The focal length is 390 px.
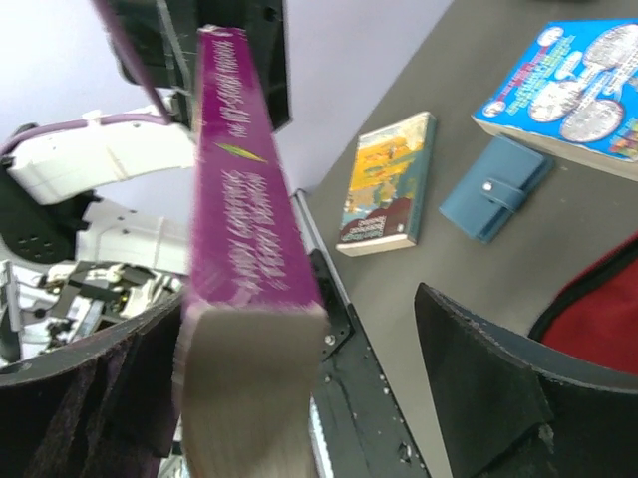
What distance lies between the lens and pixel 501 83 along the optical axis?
480 millimetres

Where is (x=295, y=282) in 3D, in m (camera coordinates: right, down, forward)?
(-0.005, 0.009, 0.084)

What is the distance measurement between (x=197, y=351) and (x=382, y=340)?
16.64 inches

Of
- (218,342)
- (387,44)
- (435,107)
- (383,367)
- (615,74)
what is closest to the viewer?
(218,342)

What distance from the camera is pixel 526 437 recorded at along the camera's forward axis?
74 mm

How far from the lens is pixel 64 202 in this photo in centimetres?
41.7

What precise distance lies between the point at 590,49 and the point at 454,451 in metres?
0.423

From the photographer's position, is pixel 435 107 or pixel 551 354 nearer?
pixel 551 354

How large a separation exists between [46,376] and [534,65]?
50.0 centimetres

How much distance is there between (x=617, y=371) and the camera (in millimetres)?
76

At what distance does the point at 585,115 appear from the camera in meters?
0.347

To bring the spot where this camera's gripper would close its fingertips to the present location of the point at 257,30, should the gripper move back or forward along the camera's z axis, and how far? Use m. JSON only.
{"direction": "forward", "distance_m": 0.067}

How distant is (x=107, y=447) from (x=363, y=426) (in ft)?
1.337

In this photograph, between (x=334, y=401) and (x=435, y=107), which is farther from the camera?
(x=435, y=107)

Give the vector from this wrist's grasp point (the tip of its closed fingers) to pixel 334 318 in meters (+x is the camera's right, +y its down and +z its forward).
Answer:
(0.026, 0.087, 0.403)

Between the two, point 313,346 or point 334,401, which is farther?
point 334,401

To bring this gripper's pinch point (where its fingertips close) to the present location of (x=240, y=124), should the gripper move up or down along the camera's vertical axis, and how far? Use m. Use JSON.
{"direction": "up", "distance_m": 0.061}

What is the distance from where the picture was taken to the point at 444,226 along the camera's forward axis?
467 millimetres

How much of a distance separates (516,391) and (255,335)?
0.053 metres

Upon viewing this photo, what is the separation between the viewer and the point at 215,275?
3.21 inches

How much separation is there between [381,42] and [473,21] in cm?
17.3

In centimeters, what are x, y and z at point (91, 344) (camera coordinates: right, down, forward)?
(-5.3, 2.4, 9.0)

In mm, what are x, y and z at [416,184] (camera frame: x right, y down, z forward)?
(126, -75, 507)

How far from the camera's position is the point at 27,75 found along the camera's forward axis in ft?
1.992

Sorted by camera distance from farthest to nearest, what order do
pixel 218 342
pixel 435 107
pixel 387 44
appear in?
pixel 387 44
pixel 435 107
pixel 218 342

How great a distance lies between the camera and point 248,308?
0.076 meters

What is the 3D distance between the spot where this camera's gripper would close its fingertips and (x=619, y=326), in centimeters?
22.3
